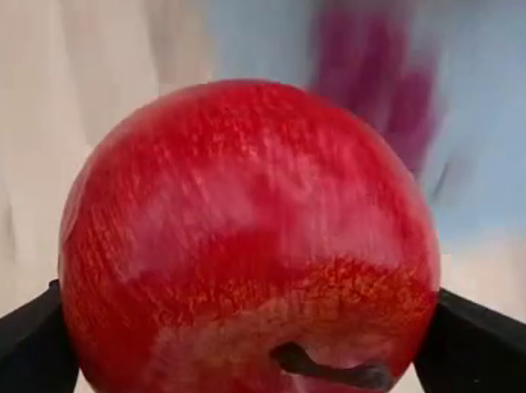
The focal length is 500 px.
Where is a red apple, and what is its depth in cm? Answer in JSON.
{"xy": [249, 259], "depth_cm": 7.6}
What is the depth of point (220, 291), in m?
0.077
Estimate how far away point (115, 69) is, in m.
0.263
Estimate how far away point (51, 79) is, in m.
0.262
